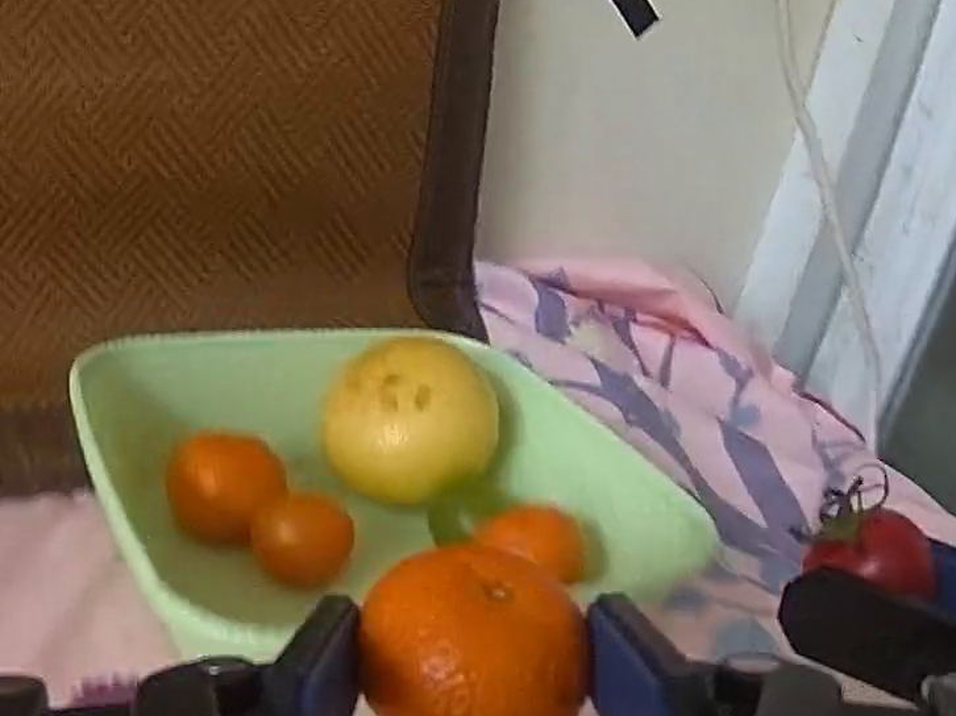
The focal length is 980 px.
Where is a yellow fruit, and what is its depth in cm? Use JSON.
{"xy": [412, 417], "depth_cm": 33.5}
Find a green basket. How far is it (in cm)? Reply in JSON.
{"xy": [636, 461], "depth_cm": 32.8}
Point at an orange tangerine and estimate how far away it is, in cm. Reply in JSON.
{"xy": [472, 658], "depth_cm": 13.3}
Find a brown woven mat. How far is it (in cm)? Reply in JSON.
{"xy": [44, 40], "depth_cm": 32.7}
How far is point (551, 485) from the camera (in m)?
0.357
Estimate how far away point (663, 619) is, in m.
0.332
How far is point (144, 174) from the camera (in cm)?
37.3
